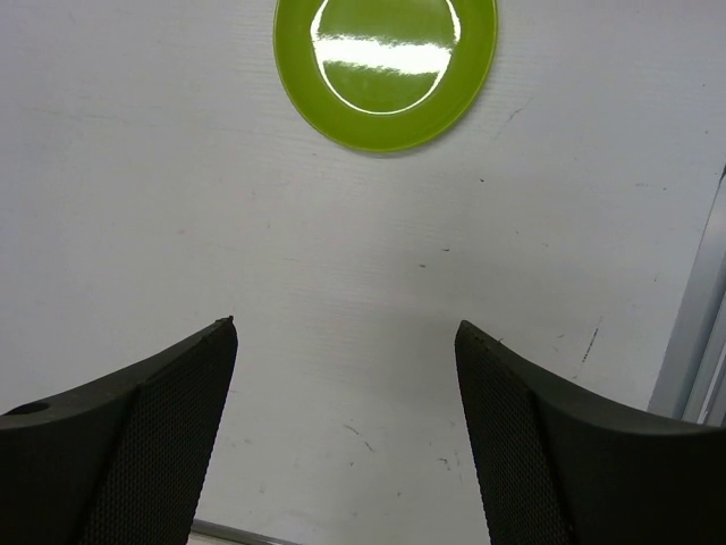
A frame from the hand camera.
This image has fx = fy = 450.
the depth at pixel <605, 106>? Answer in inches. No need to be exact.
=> 12 in.
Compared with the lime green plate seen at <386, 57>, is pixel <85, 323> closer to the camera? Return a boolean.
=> false
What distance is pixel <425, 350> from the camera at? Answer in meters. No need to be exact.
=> It's roughly 0.36 m from the lens.
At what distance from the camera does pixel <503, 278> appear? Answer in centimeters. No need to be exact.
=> The depth is 34 cm.
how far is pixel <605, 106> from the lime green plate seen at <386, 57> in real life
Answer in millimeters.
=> I get 153 mm.
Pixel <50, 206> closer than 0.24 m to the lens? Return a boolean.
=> false
